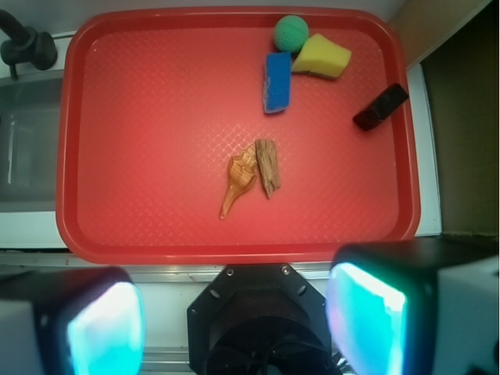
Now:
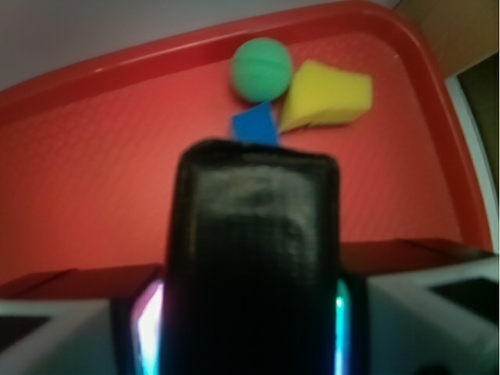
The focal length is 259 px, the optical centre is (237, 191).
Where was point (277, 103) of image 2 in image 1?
[295, 55]
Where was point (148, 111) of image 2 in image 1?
[220, 43]
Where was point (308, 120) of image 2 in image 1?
[308, 68]
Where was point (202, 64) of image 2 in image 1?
[258, 26]
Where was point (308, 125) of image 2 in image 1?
[309, 72]
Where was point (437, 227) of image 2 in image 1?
[379, 158]
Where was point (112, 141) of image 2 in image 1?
[195, 55]
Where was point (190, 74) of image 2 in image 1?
[249, 30]
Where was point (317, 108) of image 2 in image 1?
[315, 59]
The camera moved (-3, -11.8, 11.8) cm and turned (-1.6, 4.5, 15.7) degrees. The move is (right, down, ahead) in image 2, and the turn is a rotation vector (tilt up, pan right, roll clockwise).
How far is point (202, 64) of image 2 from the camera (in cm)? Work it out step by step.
In image 1: (258, 26)
Lens distortion: too large to triangulate
Depth by eye: about 19.2 cm
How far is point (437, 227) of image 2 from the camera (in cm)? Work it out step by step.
In image 1: (379, 158)
Lens distortion: too large to triangulate
Depth by eye: about 19.5 cm
